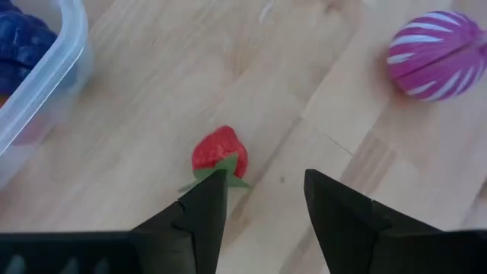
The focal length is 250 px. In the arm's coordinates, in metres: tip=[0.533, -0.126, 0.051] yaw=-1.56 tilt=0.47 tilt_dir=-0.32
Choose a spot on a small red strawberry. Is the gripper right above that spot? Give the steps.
Small red strawberry: pixel (219, 153)
Going straight down, the gripper lands at: (249, 176)
Error right in the image ≈ -0.021 m
Error up in the image ≈ 0.013 m
Image right, in the arm's axes = (cos(yaw), sin(yaw)) = (cos(-1.56), sin(-1.56)) = (0.011, -1.000)
Image up, in the arm's axes = (-sin(yaw), cos(yaw)) = (1.000, 0.011)
Move = error right · image right + error up · image up = -0.021 · (0.011, -1.000) + 0.013 · (1.000, 0.011) = (0.013, 0.021) m
Target = tip + move = (0.533, -0.126) + (0.013, 0.021) = (0.546, -0.105) m
Length of the move = √(0.013² + 0.021²) = 0.025 m
Lined up (within 0.02 m)? 0.025 ≥ 0.02, so no
